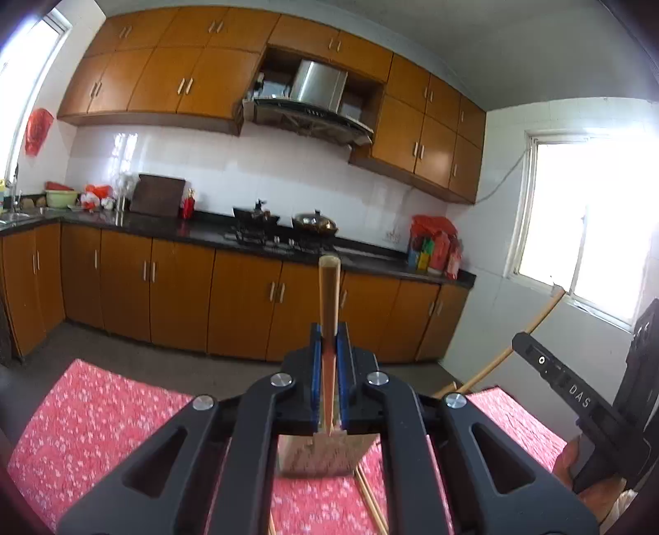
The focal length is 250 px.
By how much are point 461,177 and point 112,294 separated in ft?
8.726

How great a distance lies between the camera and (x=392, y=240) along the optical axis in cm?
216.7

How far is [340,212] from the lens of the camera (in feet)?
6.449

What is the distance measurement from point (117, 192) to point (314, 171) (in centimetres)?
153.7

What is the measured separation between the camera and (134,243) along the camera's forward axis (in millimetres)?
1074

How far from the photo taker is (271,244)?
1453 millimetres

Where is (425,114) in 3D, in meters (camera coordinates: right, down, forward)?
(0.742, -1.184, 1.582)

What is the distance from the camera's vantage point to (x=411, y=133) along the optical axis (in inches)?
62.69

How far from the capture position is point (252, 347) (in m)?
1.444

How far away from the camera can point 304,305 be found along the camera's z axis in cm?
147.0

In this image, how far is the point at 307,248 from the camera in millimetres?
1551

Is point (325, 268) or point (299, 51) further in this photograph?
point (299, 51)

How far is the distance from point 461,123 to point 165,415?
2476mm

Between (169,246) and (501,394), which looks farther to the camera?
(169,246)

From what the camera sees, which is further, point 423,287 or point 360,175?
point 360,175

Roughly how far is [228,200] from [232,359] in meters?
1.105

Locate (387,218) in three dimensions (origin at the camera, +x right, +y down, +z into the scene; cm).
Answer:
(50.6, -43.2, 210.2)

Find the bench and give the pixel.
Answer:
[103, 416]
